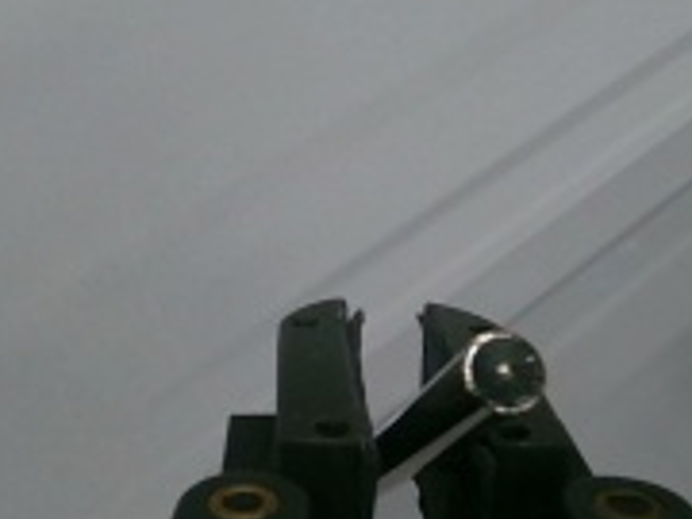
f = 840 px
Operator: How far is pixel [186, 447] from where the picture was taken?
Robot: 5.9 inches.
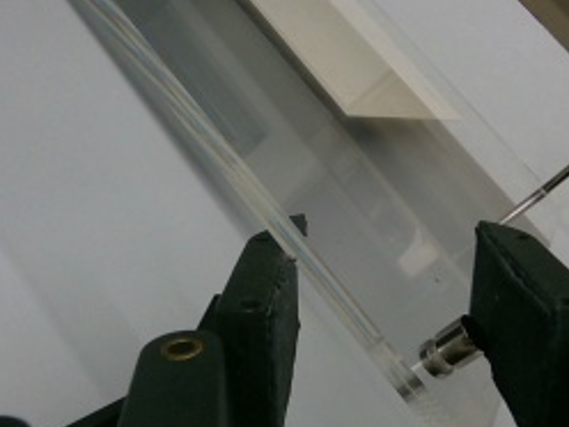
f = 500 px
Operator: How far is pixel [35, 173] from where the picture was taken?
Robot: 6.6 inches.
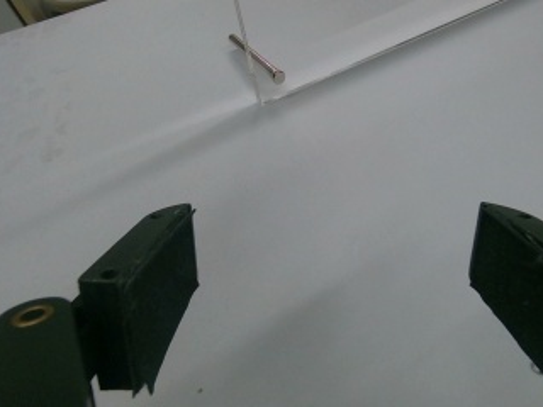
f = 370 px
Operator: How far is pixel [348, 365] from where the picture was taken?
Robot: 5.2 inches.
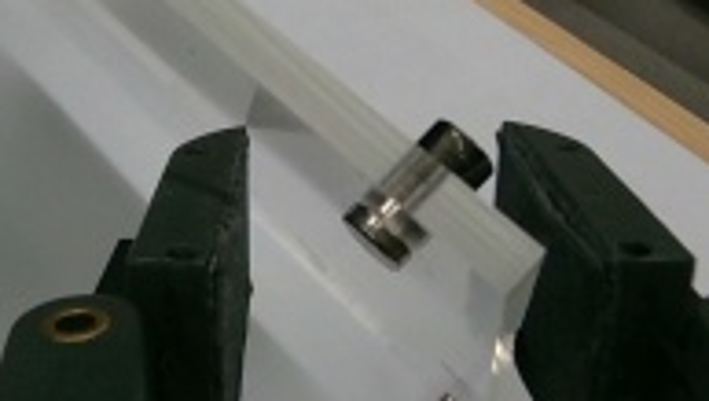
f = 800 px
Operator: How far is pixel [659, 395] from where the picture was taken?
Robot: 3.2 inches.
